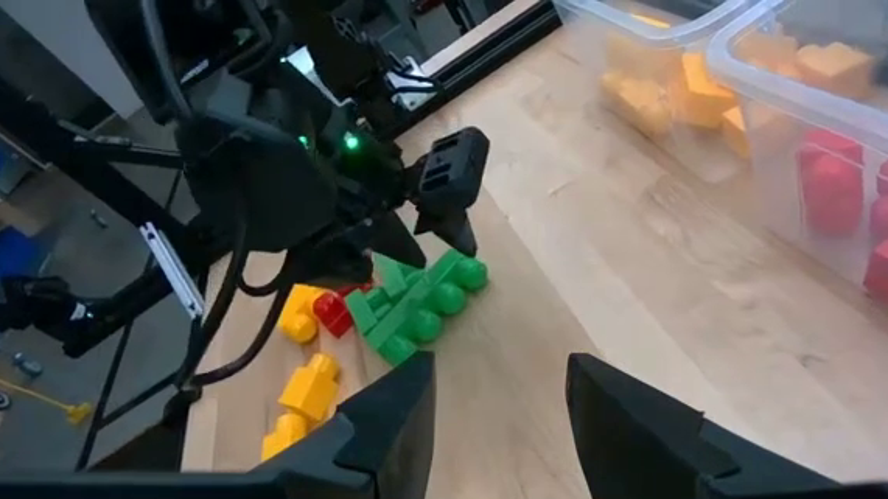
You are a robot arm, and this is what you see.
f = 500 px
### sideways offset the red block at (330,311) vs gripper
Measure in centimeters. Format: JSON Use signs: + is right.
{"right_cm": -14.1}

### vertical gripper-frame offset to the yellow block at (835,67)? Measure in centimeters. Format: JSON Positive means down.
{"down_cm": -7.5}

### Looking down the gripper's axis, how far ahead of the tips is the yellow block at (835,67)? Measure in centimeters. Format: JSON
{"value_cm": 28.4}

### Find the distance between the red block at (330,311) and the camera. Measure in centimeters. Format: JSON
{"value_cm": 50.8}

